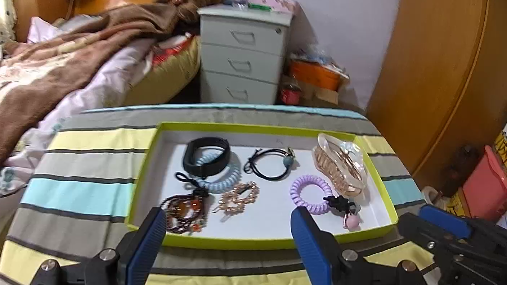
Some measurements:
Input: From the viewpoint of the camera, is the purple coil at (315, 209) to the right or left of the black wristband at (211, 168)?
Output: Right.
Input: At a 20 mm opening, is the black wristband at (211, 168) too wide for the gripper fingers?
Output: Yes.
